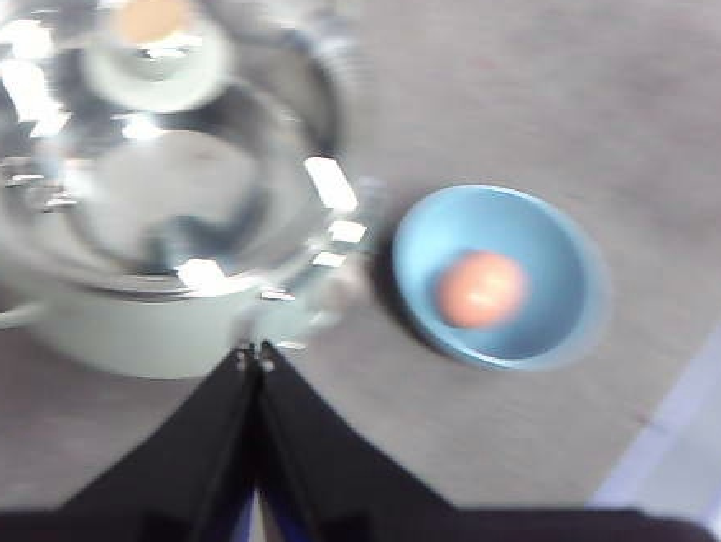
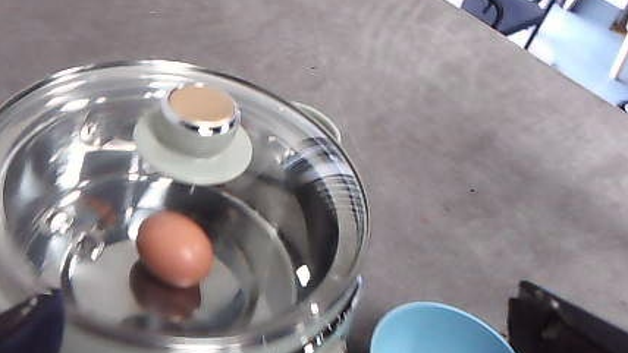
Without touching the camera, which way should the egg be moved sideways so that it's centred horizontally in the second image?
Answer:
right
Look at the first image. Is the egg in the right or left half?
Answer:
right
